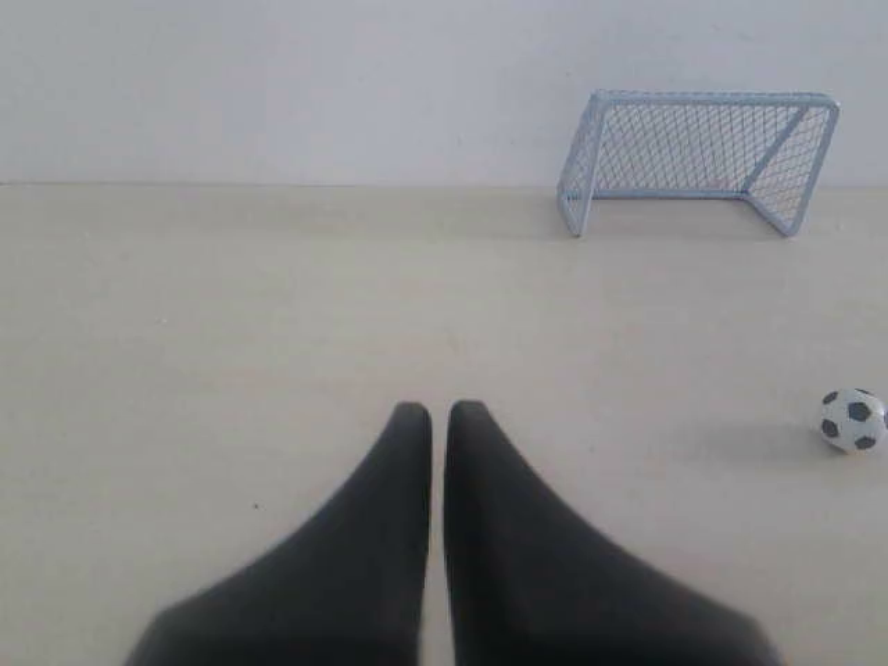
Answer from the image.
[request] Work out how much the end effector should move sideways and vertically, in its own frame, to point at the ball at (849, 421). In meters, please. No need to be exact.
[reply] 0.22 meters to the right; 0.12 meters down
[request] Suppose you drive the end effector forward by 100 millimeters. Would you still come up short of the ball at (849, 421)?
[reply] yes
